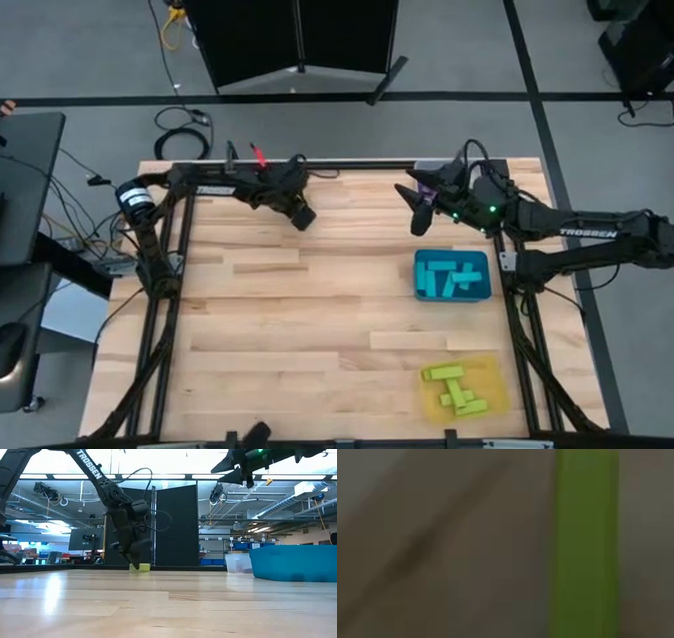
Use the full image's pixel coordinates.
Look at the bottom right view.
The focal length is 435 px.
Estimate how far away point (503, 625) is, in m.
0.12
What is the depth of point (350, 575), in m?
0.12
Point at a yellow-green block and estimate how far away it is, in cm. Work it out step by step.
Position in the image: (583, 619)
Endpoints: (548, 624), (618, 628)
Size in the image = √((618 - 548)² + (628 - 624)²) = 70 px
Real size ≈ 1.5 cm
Depth = focal length · real size / size in the image = 435 · 1.5 / 70 = 9.3 cm
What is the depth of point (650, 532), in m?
0.12
